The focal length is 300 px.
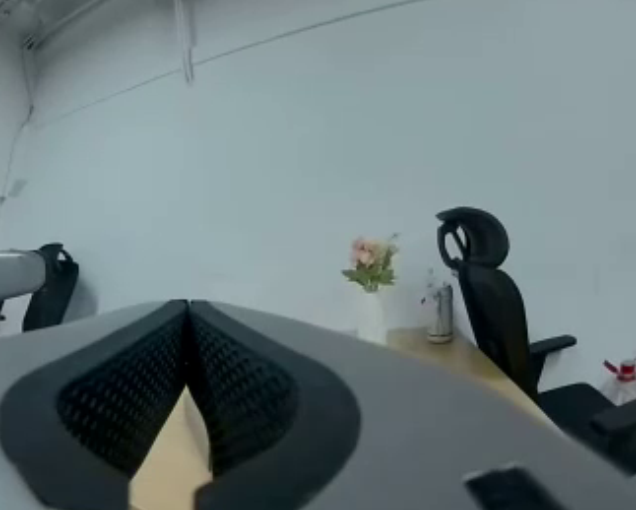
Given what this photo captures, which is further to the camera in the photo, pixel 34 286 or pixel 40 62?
pixel 40 62

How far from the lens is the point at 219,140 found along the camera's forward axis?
1344mm

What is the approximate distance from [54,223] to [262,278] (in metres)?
1.56

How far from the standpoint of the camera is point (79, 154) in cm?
147.8

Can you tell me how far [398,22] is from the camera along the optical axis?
120.3 centimetres

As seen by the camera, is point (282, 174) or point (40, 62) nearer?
point (282, 174)

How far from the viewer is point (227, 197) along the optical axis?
1.35 meters

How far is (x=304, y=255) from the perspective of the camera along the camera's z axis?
131.8cm

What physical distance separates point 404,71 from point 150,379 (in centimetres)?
147.2

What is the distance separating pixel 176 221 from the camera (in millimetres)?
1393

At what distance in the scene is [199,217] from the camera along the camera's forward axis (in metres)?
1.37

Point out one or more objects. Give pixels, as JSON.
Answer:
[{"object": "office chair", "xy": [495, 306]}]

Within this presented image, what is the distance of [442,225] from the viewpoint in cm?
92.8

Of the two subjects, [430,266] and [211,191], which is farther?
[211,191]

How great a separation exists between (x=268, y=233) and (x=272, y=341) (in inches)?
49.73

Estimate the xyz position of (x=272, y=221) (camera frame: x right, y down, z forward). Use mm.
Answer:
(-193, -143, 1328)

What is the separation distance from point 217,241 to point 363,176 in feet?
2.34

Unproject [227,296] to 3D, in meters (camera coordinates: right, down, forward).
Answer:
(-0.398, 0.202, 1.368)
